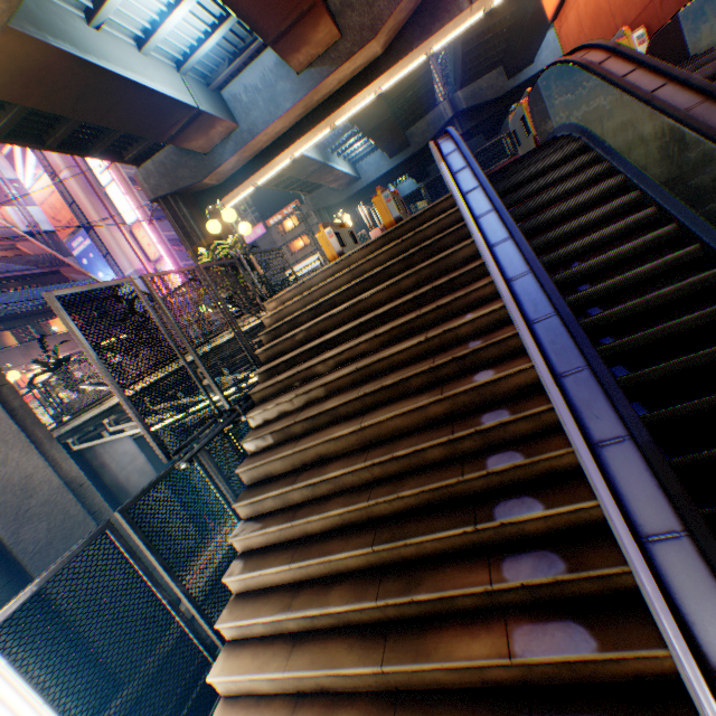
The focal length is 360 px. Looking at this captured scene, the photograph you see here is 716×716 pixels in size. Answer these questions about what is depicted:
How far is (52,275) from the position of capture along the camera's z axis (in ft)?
85.8

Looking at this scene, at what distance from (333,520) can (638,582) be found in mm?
2680

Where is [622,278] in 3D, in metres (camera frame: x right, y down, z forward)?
(2.95, -0.89, 3.99)

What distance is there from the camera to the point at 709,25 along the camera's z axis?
4.96 m

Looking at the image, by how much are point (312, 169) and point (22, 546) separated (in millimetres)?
25500

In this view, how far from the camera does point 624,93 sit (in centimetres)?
385

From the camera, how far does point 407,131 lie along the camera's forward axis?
33.1 m

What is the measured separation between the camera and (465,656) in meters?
2.61

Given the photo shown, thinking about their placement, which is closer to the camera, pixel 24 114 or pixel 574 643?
pixel 574 643

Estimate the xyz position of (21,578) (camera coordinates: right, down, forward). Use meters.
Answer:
(-7.50, 4.93, 7.99)

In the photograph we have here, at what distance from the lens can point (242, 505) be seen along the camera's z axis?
466cm

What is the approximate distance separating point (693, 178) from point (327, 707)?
19.1 ft

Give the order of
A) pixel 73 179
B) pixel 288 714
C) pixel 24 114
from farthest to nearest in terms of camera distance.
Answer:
pixel 73 179, pixel 24 114, pixel 288 714

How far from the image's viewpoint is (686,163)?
3396 millimetres

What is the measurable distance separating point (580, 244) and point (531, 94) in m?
3.97

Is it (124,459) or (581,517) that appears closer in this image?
(581,517)

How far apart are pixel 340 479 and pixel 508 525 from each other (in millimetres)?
1838

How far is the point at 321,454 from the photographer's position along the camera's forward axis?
4.50m

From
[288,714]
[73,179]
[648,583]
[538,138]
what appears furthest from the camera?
[73,179]

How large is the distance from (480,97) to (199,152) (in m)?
26.6

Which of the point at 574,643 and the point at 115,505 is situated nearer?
the point at 574,643

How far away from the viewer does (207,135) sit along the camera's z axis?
15.1 m

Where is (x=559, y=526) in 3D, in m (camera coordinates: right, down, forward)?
(1.60, 1.34, 2.84)
